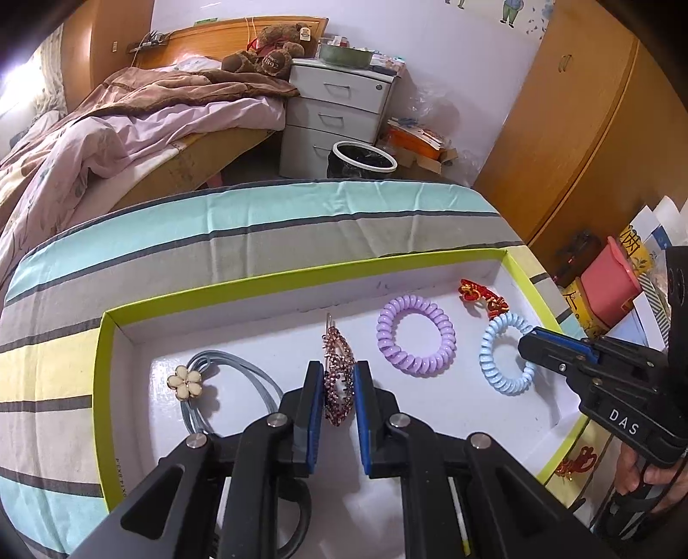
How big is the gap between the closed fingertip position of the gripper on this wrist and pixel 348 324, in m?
0.03

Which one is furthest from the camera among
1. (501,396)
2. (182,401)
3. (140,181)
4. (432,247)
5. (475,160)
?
(475,160)

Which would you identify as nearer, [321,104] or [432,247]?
[432,247]

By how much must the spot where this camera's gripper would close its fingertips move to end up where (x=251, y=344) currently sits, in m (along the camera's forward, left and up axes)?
(0.002, 0.047, 0.012)

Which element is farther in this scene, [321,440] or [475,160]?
[475,160]

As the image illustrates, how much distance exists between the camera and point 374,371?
13.9 cm

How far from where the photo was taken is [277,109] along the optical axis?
76.6 cm

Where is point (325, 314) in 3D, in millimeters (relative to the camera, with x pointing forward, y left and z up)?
(151, 9, -8)

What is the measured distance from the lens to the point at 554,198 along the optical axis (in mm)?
575

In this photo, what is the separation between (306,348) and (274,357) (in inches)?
0.71

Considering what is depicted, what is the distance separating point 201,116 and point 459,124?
1.25 m

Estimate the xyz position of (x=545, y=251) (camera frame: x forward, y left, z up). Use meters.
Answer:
(0.696, -0.703, 0.171)

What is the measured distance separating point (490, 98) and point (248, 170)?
131.6 centimetres

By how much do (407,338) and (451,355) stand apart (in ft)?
0.11

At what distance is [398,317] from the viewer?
161 millimetres

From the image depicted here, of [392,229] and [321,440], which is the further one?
[392,229]

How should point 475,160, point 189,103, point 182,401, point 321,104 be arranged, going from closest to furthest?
point 182,401 < point 189,103 < point 321,104 < point 475,160

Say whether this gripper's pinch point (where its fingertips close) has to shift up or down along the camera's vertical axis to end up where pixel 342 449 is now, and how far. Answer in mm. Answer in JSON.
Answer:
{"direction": "down", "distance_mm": 36}

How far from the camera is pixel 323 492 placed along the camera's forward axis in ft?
0.32

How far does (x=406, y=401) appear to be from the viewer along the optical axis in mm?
132

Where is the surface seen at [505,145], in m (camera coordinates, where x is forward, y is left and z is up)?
(0.960, -0.819, 0.774)

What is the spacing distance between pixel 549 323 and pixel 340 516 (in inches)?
7.55

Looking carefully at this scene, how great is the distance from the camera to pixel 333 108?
32.75 inches

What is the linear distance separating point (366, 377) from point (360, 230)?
13.3 cm

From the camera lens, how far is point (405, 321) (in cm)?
16.2

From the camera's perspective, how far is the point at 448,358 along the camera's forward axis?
0.15m

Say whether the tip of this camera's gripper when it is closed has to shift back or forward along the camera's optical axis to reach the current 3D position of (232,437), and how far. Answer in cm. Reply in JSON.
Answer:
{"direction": "back", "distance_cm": 5.6}
